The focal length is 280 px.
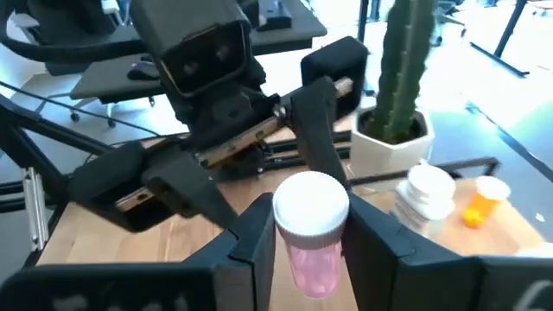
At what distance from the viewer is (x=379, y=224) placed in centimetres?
7.7

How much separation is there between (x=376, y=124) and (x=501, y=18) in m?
3.69

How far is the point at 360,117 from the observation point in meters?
0.50

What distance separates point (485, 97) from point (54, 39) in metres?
3.34

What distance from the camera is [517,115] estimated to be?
1983 millimetres

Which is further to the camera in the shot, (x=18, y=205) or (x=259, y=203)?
(x=18, y=205)

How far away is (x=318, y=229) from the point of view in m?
0.09

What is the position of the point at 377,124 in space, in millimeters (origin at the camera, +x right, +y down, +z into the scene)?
(160, -54, 473)

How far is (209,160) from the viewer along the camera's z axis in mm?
161

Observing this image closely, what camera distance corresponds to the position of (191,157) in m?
0.15

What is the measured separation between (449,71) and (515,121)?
0.78 m

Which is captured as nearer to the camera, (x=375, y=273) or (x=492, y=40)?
(x=375, y=273)

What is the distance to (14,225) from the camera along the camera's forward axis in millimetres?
552

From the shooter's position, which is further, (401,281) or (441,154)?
(441,154)

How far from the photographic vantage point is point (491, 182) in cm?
28.6

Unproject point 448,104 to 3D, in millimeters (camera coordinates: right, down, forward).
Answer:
(1284, -406, 2150)

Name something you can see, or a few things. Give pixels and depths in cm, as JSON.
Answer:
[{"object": "pink bottle", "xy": [311, 233], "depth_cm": 8.5}]

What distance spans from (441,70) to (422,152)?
2522 mm
